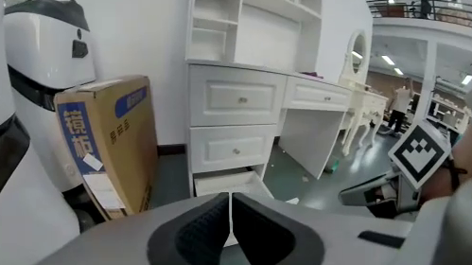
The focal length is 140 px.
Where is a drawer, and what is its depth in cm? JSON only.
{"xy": [223, 95], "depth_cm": 49.5}
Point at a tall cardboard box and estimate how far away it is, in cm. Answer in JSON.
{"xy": [106, 118], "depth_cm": 36.0}
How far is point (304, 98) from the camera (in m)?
0.630
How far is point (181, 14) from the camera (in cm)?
78.2
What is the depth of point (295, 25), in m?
1.074
